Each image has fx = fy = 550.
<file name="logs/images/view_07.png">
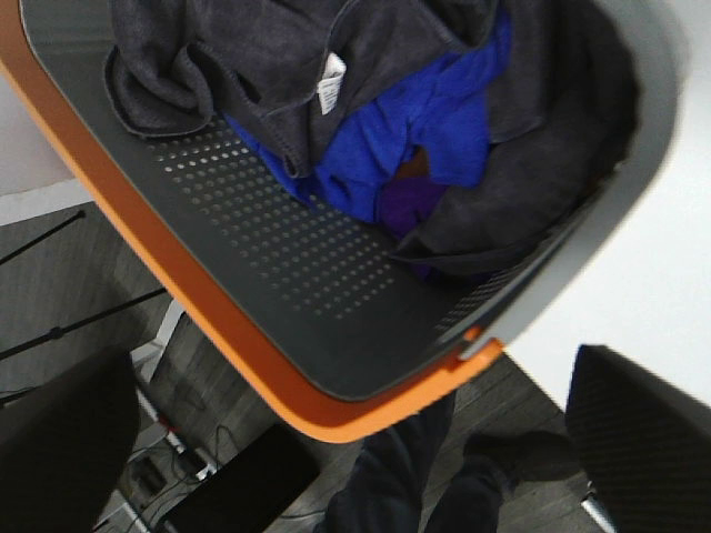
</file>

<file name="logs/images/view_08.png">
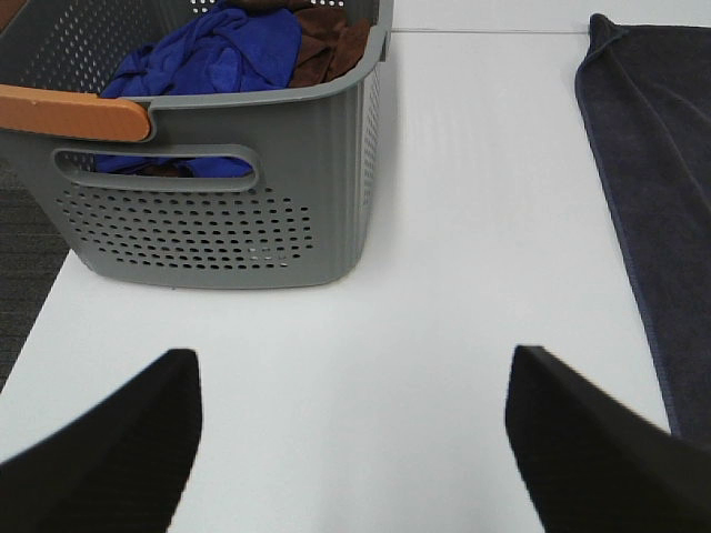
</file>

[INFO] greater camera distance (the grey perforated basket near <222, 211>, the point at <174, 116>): the grey perforated basket near <222, 211>
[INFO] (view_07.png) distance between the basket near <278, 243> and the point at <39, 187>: 15.4 cm
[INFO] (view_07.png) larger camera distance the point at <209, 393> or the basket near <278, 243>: the point at <209, 393>
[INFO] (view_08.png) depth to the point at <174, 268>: 41.0 cm
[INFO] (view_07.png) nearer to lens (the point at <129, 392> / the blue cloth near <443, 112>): the point at <129, 392>
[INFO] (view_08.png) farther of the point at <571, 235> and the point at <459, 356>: the point at <571, 235>
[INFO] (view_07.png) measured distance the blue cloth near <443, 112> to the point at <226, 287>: 17.2 cm
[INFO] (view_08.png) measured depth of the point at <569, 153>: 53.5 cm
